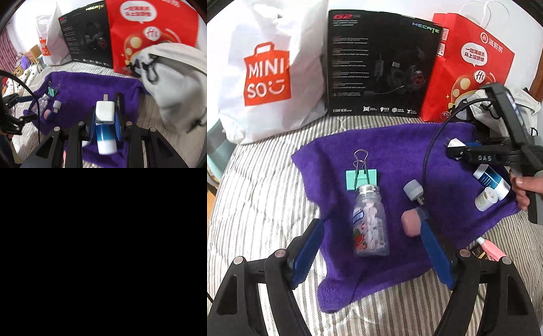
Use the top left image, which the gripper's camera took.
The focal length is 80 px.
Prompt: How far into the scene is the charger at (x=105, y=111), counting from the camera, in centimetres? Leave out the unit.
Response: 10.1

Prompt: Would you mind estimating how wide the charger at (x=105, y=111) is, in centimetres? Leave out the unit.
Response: 2.5

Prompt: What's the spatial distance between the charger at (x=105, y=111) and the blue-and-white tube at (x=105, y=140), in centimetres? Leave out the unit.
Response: 6.5

